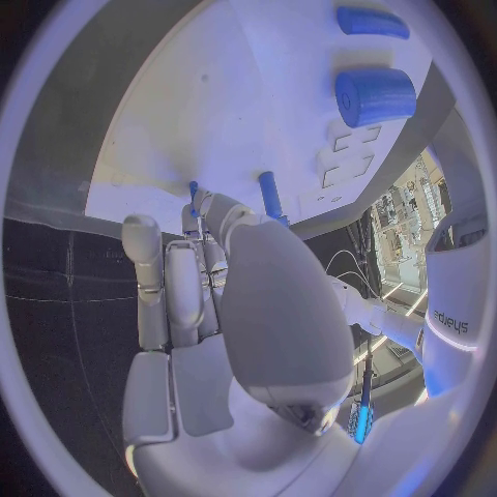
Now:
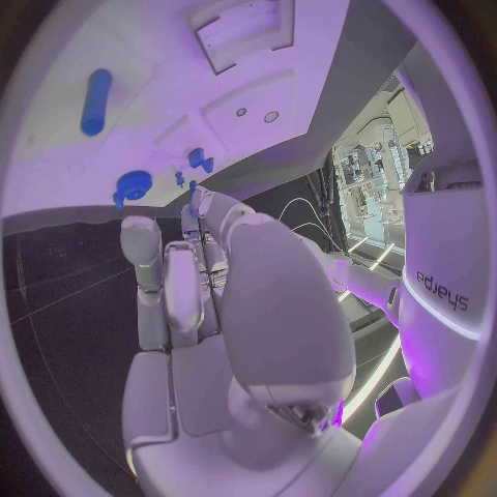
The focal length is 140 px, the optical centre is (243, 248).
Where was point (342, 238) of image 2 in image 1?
[377, 284]
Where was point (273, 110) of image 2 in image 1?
[338, 192]
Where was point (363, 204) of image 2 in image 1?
[399, 247]
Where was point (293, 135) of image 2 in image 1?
[345, 203]
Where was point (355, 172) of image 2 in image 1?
[390, 213]
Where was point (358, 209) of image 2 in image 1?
[393, 253]
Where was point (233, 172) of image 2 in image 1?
[294, 227]
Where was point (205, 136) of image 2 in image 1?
[292, 206]
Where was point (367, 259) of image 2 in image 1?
[402, 306]
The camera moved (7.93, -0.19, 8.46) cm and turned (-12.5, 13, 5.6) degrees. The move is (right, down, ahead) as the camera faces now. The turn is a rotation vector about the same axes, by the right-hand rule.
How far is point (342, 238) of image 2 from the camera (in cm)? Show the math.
In image 1: (377, 284)
Lens distortion: too large to triangulate
Depth by eye ≈ 128.9 cm
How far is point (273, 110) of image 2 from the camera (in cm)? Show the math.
In image 1: (338, 192)
Lens distortion: too large to triangulate
Depth by eye ≈ 15.4 cm
